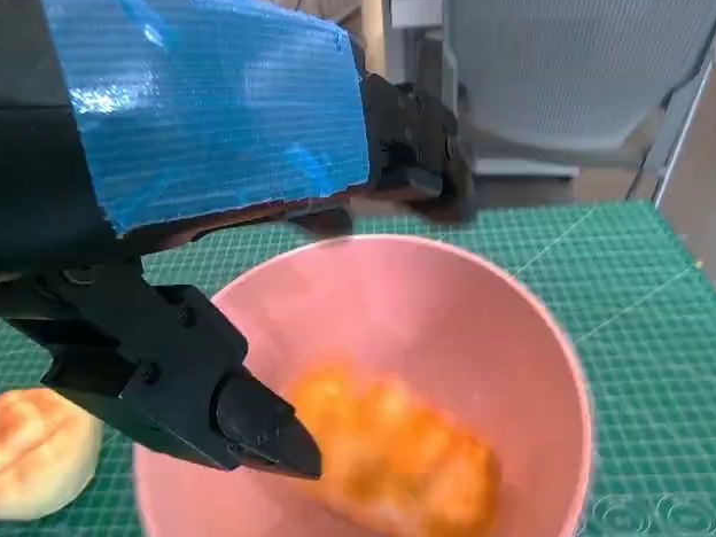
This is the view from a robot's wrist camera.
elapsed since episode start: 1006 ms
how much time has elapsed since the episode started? 1006 ms
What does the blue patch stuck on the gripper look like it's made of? It looks like strips of shiny adhesive tape.
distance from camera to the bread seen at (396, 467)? About 21.0 centimetres
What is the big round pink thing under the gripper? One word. Bowl
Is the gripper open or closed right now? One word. Open
